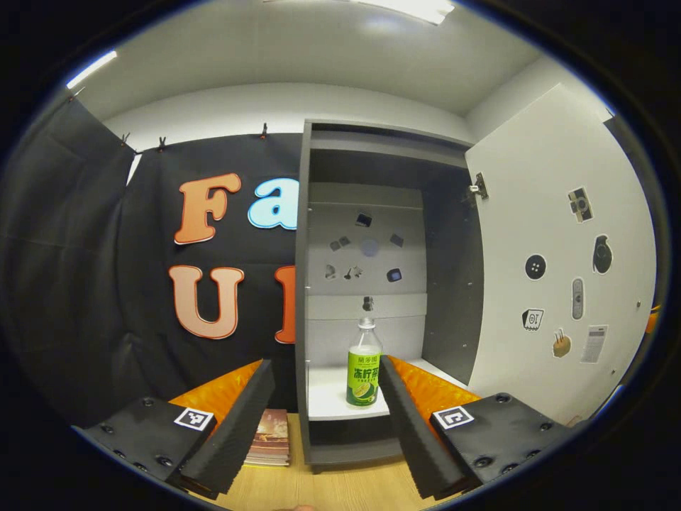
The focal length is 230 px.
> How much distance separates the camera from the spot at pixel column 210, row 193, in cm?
77.6
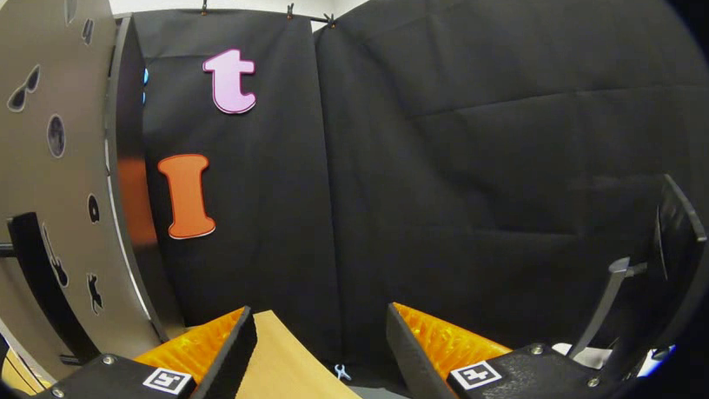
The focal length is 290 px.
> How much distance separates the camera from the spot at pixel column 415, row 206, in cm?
83.4
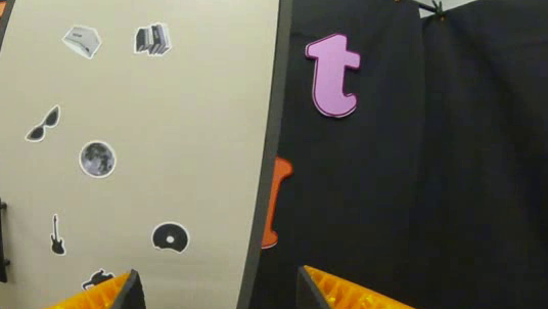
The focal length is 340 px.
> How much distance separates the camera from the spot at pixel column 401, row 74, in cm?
115.7
